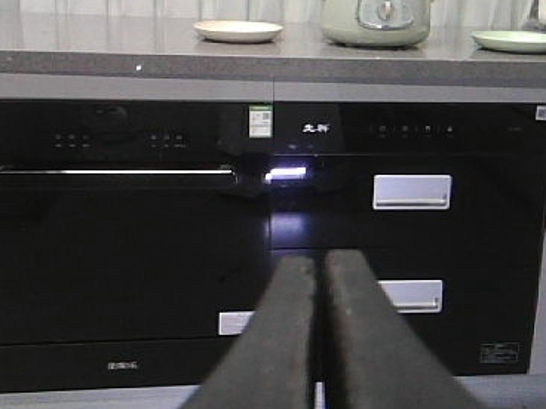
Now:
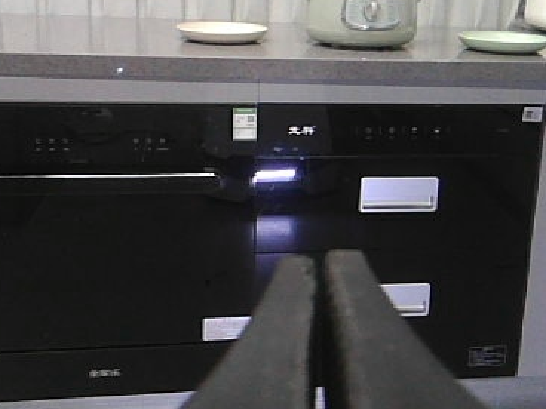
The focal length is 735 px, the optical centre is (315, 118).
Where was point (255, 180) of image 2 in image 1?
[270, 177]
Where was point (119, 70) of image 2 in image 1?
[137, 68]
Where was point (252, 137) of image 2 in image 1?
[268, 134]
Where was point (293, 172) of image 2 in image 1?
[305, 170]
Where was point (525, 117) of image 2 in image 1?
[538, 116]
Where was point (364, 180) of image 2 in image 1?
[377, 177]
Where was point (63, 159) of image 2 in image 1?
[81, 155]
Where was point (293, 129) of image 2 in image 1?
[307, 127]
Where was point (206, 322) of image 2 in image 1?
[222, 316]
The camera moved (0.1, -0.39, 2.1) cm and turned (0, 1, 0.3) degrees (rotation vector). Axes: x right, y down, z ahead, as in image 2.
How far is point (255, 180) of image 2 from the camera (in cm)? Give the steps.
Match in image 1: (270, 177)
Lens distortion: small
Without the rotation = (270, 177) rotated by (0, -1, -0.3) degrees = (257, 177)
Shift in y = 177 − 180 = -3 px, too small to triangulate
Depth by eye ≈ 140.8 cm
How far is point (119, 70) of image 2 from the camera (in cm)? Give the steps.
Match in image 1: (137, 68)
Lens distortion: small
Without the rotation = (137, 68) rotated by (0, -1, -0.3) degrees = (123, 69)
Shift in x = 123 − 119 = 4 px, too small to triangulate
Depth by eye ≈ 135.9 cm
